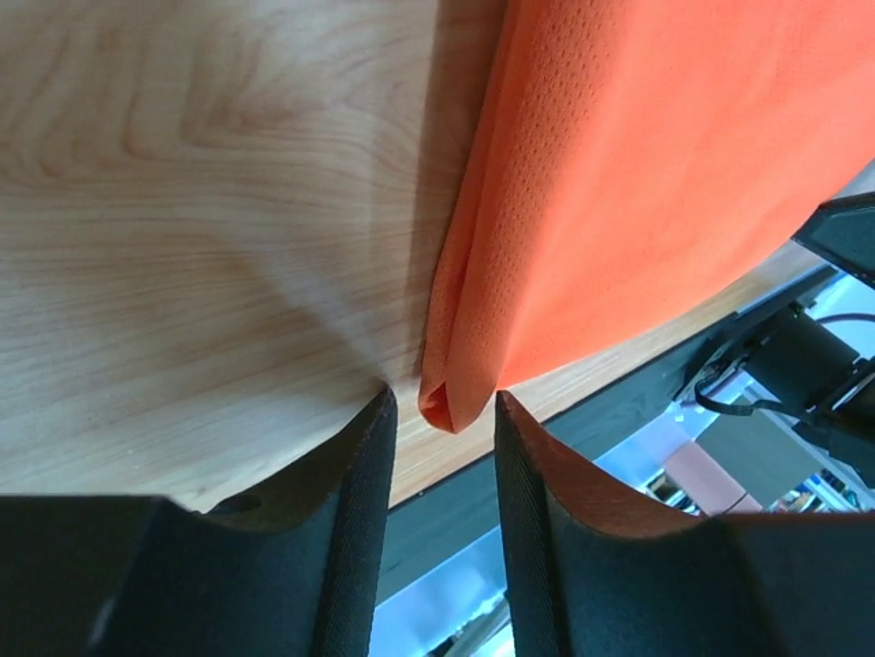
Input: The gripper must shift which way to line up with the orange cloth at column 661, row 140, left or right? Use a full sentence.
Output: To line up with the orange cloth at column 661, row 140, the gripper must shift right.
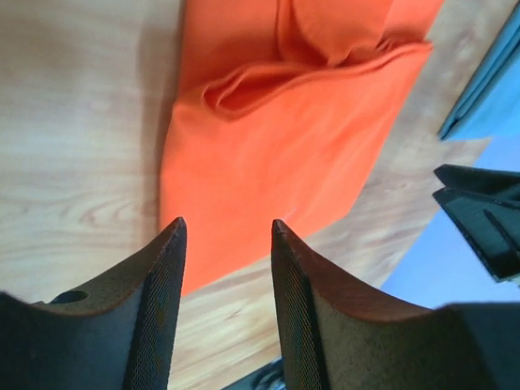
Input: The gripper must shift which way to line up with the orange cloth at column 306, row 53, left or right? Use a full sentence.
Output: To line up with the orange cloth at column 306, row 53, the gripper must shift right.
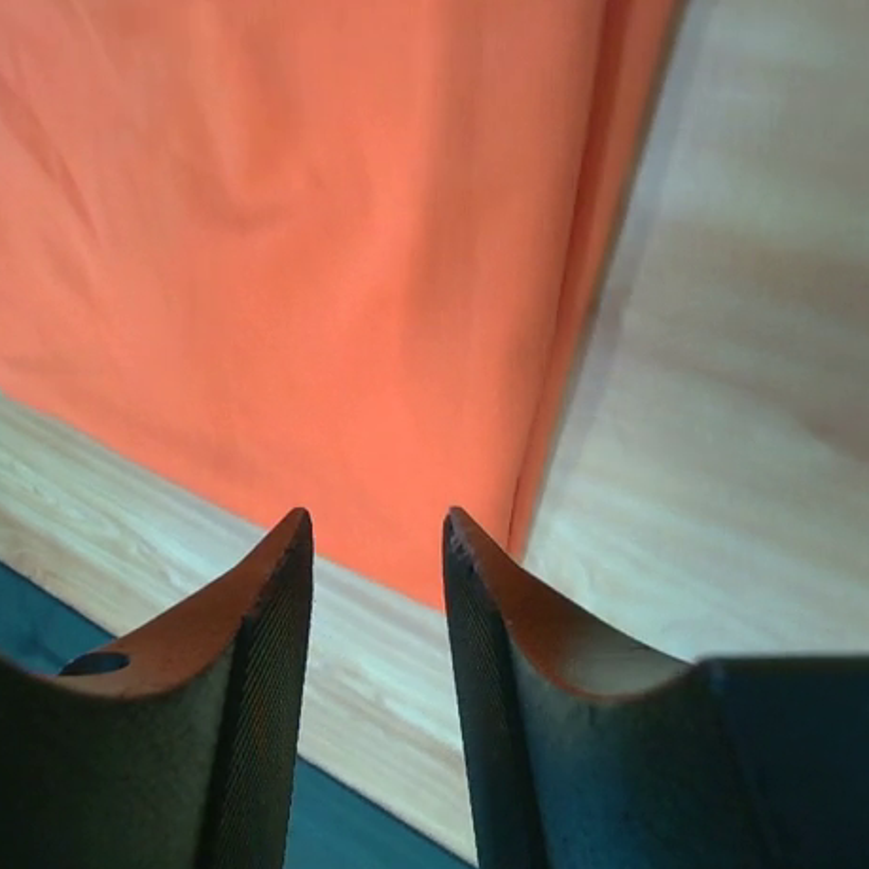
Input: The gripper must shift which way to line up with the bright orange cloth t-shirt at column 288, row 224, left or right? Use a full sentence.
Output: To line up with the bright orange cloth t-shirt at column 288, row 224, the gripper must shift left.
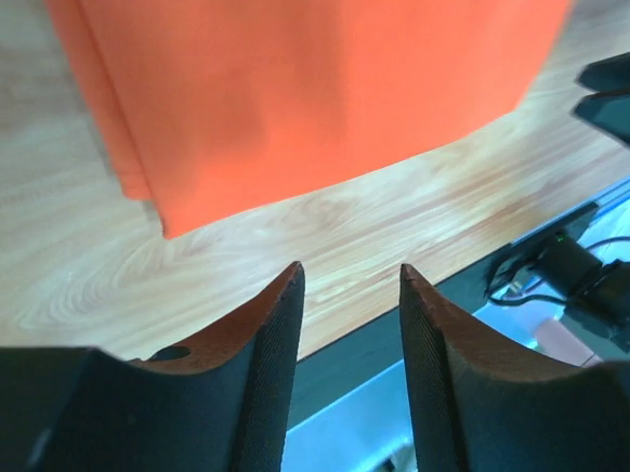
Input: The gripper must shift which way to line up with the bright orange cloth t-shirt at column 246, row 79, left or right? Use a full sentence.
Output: To line up with the bright orange cloth t-shirt at column 246, row 79, the gripper must shift left.
